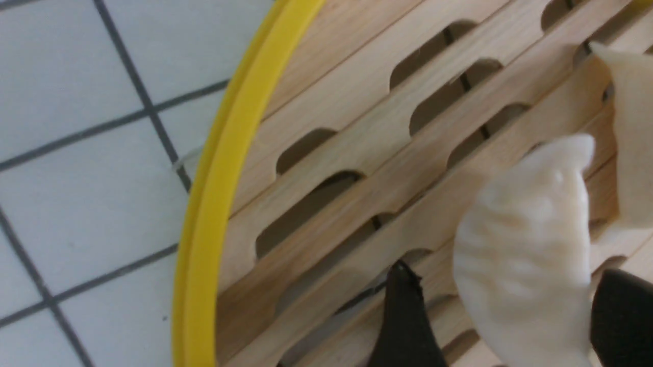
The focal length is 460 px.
Need depth of the point at <287, 220> from the camera.
A: 63 millimeters B: 125 millimeters
B
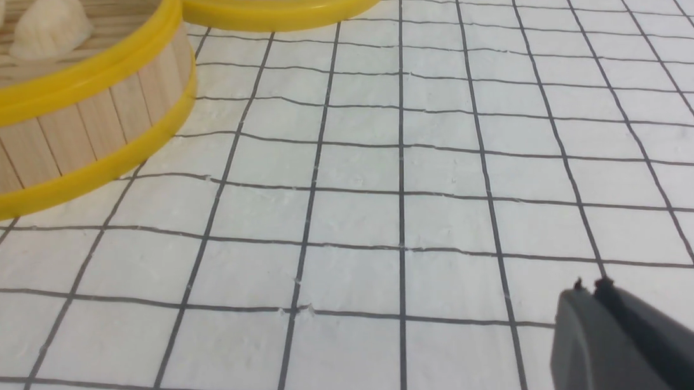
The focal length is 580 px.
Need depth of the point at <447, 350> from the camera.
A: 109 millimeters B: 240 millimeters
B
